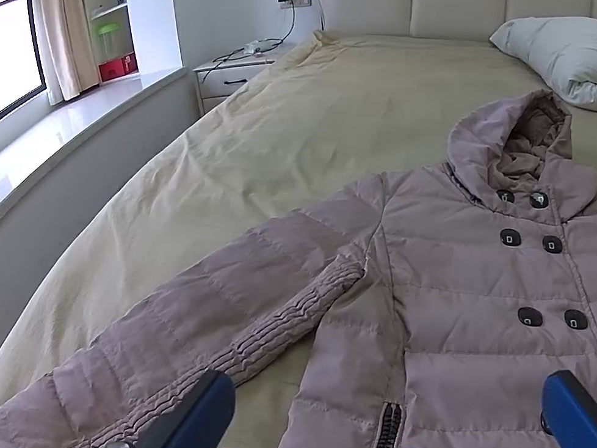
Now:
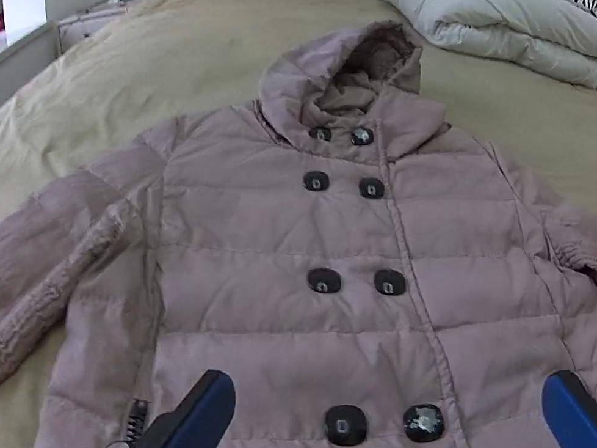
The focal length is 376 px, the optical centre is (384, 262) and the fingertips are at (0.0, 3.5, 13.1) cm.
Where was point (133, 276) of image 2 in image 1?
[382, 307]
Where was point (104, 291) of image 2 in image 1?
[356, 317]
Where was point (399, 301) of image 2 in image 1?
[584, 333]
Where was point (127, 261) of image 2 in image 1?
[374, 295]
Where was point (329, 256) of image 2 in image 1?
[531, 298]
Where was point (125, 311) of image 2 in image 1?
[378, 334]
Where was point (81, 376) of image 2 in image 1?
[338, 384]
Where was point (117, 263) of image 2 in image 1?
[366, 295]
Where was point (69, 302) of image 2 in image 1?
[319, 324]
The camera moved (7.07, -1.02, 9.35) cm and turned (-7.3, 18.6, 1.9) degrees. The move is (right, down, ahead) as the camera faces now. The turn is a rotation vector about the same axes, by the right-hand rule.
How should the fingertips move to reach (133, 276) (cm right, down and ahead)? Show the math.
Same point in image 1: (382, 307)
Lens distortion: too large to triangulate
Depth ~ 22.8 cm
Right of the camera ~ -18.1 cm
Down from the camera ~ 1.0 cm
Offset = (right, down, depth) - fingertips = (-18.1, 1.0, 22.8) - (0.0, 3.5, 13.1) = (-18.1, -2.5, 9.7) cm
Between the fingers? no
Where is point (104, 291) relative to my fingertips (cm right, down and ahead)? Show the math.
Same point in image 1: (356, 317)
Lens distortion: too large to triangulate
Depth ~ 21.1 cm
Right of the camera ~ -19.8 cm
Down from the camera ~ 2.0 cm
Offset = (right, down, depth) - fingertips = (-19.8, 2.0, 21.1) - (0.0, 3.5, 13.1) = (-19.8, -1.5, 8.0) cm
Between the fingers? no
